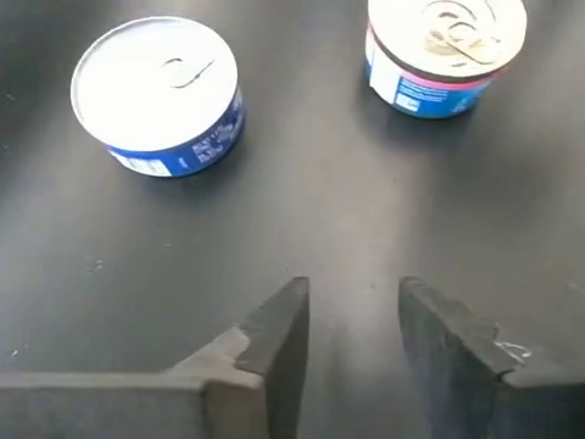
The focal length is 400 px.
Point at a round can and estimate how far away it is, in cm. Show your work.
Pixel: (157, 99)
Endpoints: (105, 35), (224, 154)
Apparent size = √((224 − 105)² + (154 − 35)²) = 168 px
Physical size ≈ 9.2 cm
Distance = focal length × physical size ÷ apparent size = 400 × 9.2 ÷ 168 = 21.9 cm
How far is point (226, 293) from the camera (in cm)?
20.5
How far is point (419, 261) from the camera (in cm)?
21.4
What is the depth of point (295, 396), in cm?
8.8
